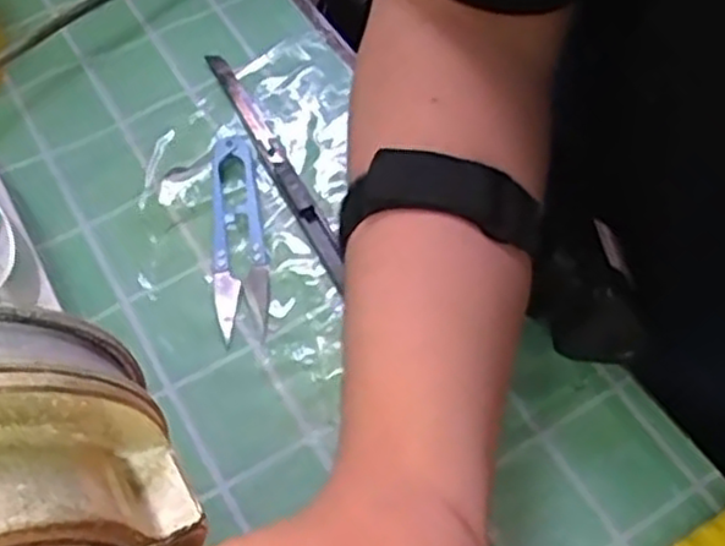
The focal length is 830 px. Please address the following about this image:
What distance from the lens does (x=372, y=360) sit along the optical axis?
0.806 feet

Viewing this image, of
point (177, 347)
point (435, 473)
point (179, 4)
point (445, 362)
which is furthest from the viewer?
point (179, 4)

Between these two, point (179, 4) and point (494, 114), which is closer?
point (494, 114)

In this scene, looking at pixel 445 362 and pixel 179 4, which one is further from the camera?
pixel 179 4

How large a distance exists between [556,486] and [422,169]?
13.2 cm

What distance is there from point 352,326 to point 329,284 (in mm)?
104

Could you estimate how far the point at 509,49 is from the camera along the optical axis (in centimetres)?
32.6

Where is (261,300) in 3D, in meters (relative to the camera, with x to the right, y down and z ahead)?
(-0.044, 0.012, 0.362)

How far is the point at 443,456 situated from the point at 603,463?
0.439 ft

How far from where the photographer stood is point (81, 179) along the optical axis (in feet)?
1.312

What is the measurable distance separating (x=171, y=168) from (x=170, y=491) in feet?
0.812

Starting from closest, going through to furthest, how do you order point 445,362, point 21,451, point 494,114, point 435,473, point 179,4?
point 21,451
point 435,473
point 445,362
point 494,114
point 179,4

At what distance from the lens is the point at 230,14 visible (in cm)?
45.2

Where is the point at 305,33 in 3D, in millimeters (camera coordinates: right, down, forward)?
(-30, -127, 445)

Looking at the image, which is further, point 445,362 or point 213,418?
point 213,418

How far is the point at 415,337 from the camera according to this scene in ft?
0.793

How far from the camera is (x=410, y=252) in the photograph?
26.5 cm

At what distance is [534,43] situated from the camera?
0.331m

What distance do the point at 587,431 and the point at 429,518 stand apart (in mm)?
150

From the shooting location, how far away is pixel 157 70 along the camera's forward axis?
0.437 meters

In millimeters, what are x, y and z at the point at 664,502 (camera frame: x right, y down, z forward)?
(114, 87, 311)

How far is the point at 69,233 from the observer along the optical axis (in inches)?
15.25

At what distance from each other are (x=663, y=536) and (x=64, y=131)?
0.328 metres
